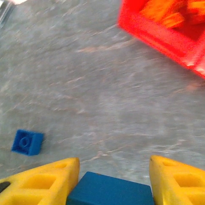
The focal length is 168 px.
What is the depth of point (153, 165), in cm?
7.9
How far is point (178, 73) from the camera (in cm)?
22.9
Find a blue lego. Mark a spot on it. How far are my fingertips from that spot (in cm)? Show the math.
Where the fingertips would meet: at (114, 163), depth ≈ 9.3 cm
Blue lego: at (110, 194), depth ≈ 7.1 cm
Forward = object depth - fingertip depth = 7.1 - 9.3 = -2.2 cm
Right of the fingertips ≈ -0.2 cm
Down from the fingertips ≈ 0.5 cm
Total distance = √(forward² + right² + down²) = √((-2.2)² + (-0.2)² + 0.5²) = 2.3 cm
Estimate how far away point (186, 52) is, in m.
0.194
